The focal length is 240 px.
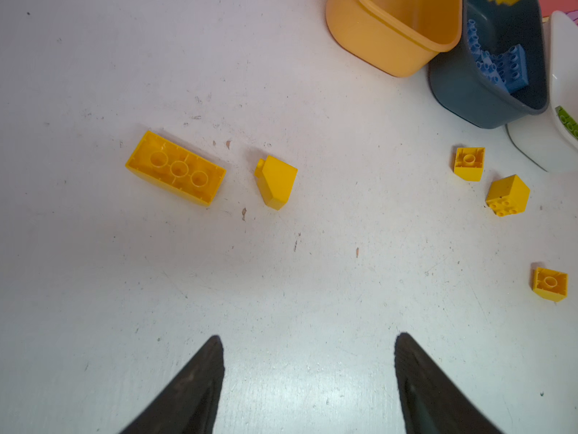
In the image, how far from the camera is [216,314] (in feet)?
0.676

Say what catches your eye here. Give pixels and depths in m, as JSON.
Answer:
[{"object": "oblong yellow lego", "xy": [176, 167], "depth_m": 0.197}]

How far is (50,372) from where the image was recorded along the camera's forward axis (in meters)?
0.173

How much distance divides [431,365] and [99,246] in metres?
0.220

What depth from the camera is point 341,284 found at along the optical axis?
242 mm

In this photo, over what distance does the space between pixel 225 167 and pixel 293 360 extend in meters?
0.174

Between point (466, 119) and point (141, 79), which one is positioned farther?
point (466, 119)

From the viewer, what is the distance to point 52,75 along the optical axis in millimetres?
203

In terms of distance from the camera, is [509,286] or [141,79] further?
[509,286]

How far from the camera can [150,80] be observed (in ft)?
0.735

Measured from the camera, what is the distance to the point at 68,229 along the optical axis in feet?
0.618

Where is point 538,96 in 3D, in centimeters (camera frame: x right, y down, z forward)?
(35.3, -15.9, 31.5)

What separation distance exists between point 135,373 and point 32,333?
68 mm

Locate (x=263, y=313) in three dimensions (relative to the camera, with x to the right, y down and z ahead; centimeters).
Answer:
(-2.2, 7.8, 21.6)

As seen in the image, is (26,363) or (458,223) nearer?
(26,363)

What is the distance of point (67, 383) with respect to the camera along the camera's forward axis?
17.4cm

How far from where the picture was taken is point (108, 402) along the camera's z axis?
178mm
